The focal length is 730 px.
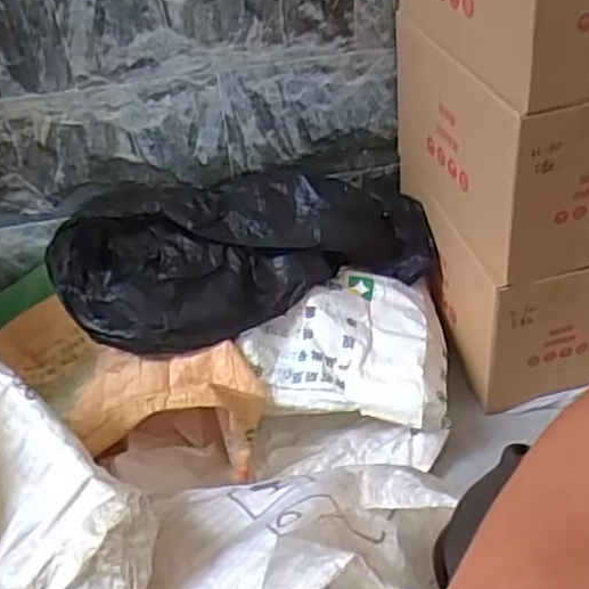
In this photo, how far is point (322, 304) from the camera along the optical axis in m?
1.065

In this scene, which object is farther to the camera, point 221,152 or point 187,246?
point 221,152

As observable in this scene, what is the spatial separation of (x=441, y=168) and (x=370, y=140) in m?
0.217

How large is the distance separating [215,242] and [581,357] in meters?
0.541

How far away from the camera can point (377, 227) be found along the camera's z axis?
108.9cm

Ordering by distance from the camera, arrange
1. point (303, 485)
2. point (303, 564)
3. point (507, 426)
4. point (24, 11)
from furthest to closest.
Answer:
1. point (507, 426)
2. point (24, 11)
3. point (303, 485)
4. point (303, 564)

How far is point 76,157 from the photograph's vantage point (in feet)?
3.510

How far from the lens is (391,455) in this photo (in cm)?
97.8

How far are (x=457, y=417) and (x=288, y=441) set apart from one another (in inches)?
9.68

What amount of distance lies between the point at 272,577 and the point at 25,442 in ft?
1.636

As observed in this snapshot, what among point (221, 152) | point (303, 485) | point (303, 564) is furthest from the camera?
point (221, 152)

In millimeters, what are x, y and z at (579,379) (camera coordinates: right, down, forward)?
(409, 123, 1031)

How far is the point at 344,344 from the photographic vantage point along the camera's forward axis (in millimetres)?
1031

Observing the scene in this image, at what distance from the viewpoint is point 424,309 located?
1.094 metres

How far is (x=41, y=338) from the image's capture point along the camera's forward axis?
3.626 feet

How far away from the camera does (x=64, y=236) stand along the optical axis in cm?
103.8

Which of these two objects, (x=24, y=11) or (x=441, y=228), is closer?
(x=24, y=11)

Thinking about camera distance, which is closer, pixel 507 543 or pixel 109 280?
pixel 507 543

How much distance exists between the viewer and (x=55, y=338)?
1.096 meters

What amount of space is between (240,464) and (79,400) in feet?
0.775

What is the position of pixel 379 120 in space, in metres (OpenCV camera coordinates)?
(0.142, -0.290, 1.191)

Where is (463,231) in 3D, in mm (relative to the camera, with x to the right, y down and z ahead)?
(230, -86, 981)

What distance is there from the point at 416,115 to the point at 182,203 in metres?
0.371
